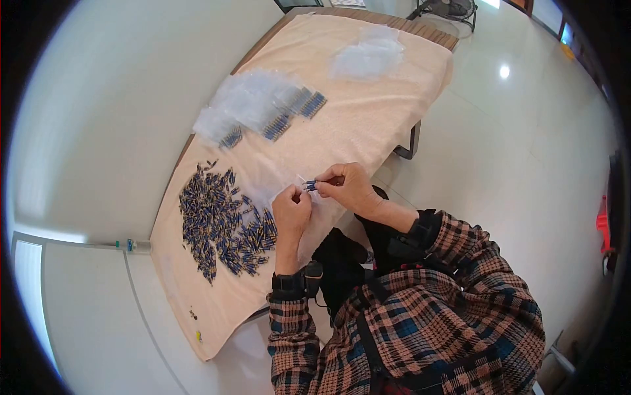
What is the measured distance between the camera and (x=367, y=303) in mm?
389

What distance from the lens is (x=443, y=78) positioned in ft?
1.123

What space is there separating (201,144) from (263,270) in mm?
514

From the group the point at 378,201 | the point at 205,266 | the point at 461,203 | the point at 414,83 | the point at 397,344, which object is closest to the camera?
the point at 397,344

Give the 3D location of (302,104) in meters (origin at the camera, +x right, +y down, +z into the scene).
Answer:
(-0.031, -0.234, 0.449)

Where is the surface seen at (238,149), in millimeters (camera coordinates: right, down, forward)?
(-223, -149, 539)

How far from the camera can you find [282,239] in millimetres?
348

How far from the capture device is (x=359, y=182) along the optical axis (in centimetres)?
31.8

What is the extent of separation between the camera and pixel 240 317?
1.532 ft

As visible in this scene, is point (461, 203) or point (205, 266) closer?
point (205, 266)

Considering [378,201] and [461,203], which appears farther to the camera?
[461,203]

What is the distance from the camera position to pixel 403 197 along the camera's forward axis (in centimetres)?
107.2

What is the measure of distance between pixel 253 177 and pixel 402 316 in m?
0.443

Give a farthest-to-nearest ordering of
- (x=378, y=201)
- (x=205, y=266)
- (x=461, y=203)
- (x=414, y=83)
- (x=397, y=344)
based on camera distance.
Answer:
(x=461, y=203) → (x=205, y=266) → (x=414, y=83) → (x=378, y=201) → (x=397, y=344)

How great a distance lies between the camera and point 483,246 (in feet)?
0.781

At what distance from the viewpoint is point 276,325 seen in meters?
0.321

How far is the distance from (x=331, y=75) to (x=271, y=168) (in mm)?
277

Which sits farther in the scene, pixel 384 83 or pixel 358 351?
pixel 384 83

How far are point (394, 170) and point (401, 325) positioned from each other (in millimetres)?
1008

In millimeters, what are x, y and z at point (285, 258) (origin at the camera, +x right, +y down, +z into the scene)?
(-51, 99, 337)

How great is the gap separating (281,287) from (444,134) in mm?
1129

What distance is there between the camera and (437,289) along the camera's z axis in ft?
0.915

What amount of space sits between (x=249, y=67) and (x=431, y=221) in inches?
27.86
